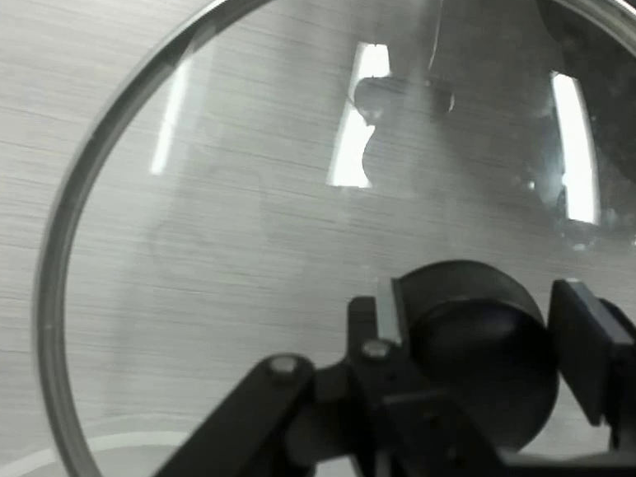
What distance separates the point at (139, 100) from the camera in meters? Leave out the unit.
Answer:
0.189
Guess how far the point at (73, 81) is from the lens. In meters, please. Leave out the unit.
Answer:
0.306
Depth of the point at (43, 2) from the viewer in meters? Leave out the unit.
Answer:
0.298
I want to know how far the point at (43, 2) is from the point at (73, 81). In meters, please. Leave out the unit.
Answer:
0.037
